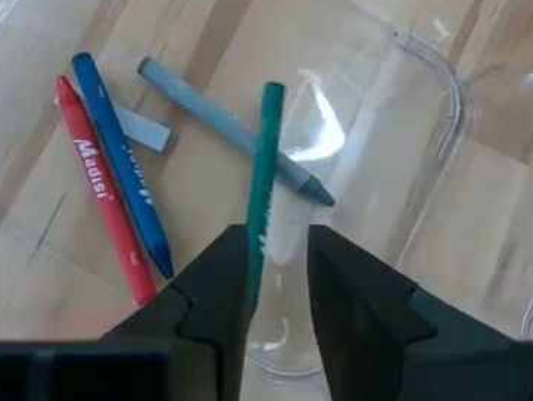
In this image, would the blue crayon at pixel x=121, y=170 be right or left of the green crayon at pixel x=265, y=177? Left.
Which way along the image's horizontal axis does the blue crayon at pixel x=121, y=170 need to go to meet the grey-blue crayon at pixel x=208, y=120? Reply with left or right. Right.
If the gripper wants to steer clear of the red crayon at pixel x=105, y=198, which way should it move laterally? Right.
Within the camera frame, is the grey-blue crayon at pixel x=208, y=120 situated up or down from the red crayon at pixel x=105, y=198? Up.
